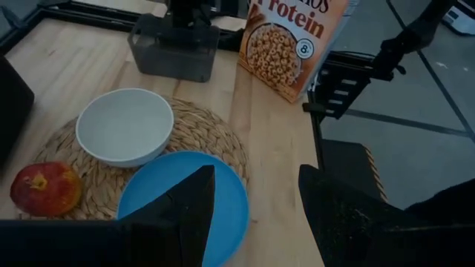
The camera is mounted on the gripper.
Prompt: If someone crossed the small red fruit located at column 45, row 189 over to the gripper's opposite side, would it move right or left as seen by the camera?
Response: Right.

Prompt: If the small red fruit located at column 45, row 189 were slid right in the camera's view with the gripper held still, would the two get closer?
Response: Yes.

